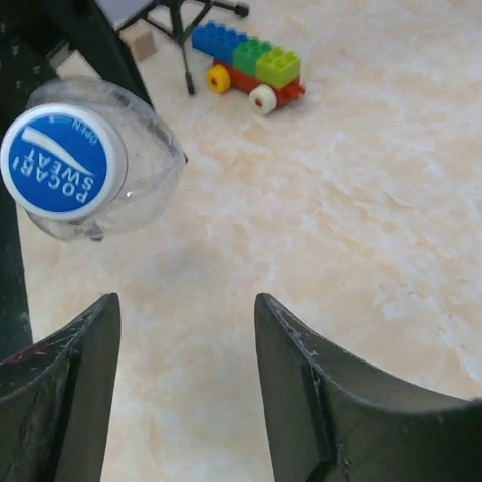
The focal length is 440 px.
Sliding the camera sideways to centre the bottle at column 91, row 156, which way should it move, left or right?
Options: right | left
left
If arms enter from the left and right edges of the photo and the nearer arm always does the grasp, should the left arm take the bottle at column 91, row 156?
Options: yes | no
yes
